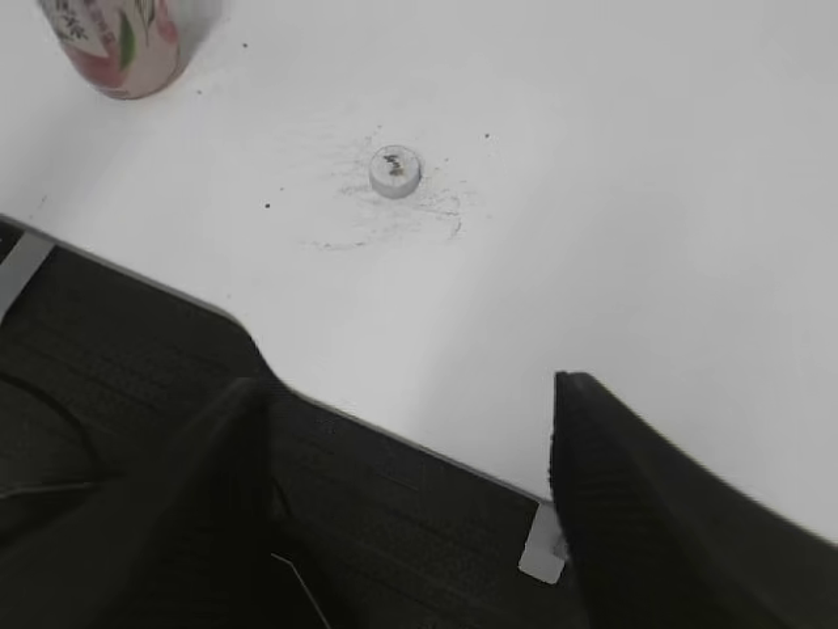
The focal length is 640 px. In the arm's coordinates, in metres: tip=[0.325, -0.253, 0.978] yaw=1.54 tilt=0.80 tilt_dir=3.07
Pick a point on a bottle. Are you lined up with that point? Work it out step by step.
Bottle: at (121, 42)
Where the gripper would land, going straight down: (377, 532)
Offset right in the image ~ -0.150 m
Offset up in the image ~ 0.239 m
Image right, in the arm's axes = (cos(yaw), sin(yaw)) = (cos(1.54), sin(1.54)) = (0.031, 1.000)
Image up, in the arm's axes = (-sin(yaw), cos(yaw)) = (-1.000, 0.031)
Move = offset right * image right + offset up * image up = -0.150 * (0.031, 1.000) + 0.239 * (-1.000, 0.031) = (-0.244, -0.143) m
New position = tip + move = (0.325, -0.253) + (-0.244, -0.143) = (0.081, -0.396) m
Length of the move = sqrt((-0.244)**2 + (-0.143)**2) = 0.283 m
Lined up (within 0.02 m)? 0.283 >= 0.02, so no
